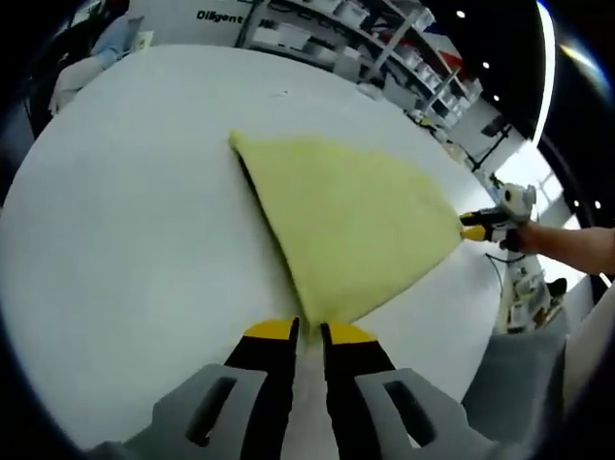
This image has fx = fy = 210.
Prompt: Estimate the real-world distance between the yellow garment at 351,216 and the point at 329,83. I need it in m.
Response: 0.668

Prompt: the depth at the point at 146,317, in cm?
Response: 8.7

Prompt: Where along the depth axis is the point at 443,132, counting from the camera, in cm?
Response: 109.2

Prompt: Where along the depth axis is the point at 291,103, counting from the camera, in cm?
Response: 33.7

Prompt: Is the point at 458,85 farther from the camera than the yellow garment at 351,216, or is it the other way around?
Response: point at 458,85

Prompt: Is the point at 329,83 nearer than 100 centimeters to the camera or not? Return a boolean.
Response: True

